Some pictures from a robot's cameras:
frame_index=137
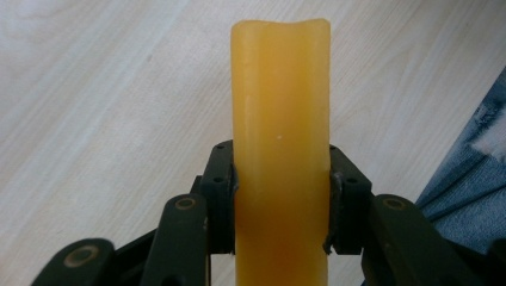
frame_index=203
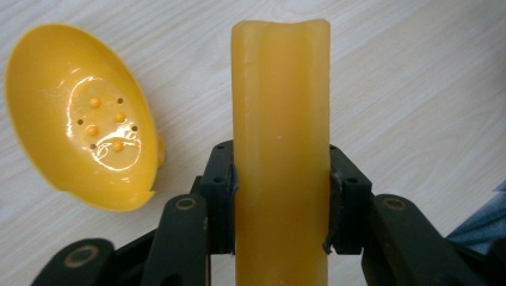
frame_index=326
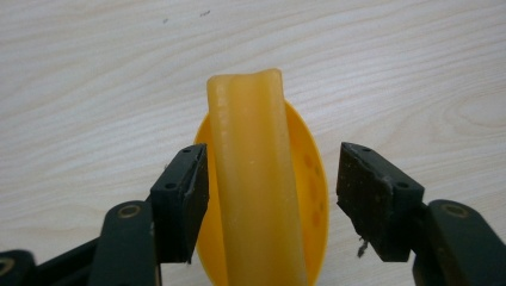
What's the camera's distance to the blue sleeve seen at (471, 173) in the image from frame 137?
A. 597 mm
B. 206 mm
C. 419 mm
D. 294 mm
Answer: B
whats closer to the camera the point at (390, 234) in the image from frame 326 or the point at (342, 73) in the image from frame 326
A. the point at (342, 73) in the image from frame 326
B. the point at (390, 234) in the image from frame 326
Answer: B
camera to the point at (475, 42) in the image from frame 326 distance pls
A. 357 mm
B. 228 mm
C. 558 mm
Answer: B
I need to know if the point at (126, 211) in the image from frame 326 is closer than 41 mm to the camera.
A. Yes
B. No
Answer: B
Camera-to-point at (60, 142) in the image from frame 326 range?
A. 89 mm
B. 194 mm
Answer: B
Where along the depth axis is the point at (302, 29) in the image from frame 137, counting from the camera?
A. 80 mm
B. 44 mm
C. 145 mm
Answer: A
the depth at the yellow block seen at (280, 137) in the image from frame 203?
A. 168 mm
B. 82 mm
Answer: B
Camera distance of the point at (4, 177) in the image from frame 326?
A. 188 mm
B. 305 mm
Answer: A
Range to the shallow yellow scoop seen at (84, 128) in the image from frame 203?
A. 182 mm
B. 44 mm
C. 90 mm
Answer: A
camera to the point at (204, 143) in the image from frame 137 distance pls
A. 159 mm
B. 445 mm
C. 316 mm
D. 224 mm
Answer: A
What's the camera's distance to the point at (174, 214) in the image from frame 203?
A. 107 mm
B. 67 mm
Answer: B
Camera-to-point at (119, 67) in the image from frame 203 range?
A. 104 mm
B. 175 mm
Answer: B
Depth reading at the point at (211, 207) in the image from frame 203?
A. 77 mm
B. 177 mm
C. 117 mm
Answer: A
